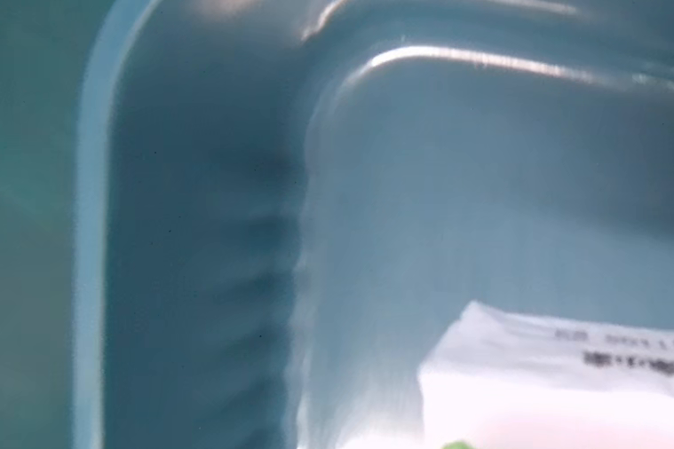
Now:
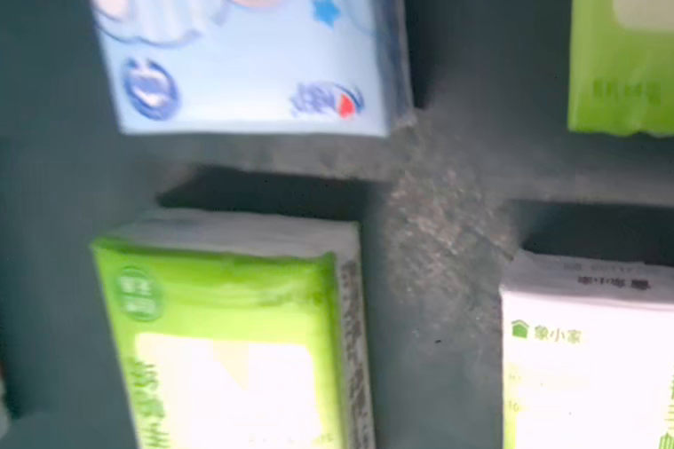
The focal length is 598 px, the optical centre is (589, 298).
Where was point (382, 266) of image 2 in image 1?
out of view
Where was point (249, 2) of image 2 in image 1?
out of view
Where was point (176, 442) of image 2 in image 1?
out of view
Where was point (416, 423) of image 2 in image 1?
out of view
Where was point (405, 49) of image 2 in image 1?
out of view
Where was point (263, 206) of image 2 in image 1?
out of view
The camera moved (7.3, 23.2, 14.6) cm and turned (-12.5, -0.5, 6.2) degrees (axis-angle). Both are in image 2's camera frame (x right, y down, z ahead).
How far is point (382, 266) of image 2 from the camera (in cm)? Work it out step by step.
Same point in image 1: out of view, so can't triangulate
Estimated depth: about 16.3 cm
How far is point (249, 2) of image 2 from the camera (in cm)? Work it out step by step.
Same point in image 1: out of view, so can't triangulate
Estimated depth: about 11.5 cm
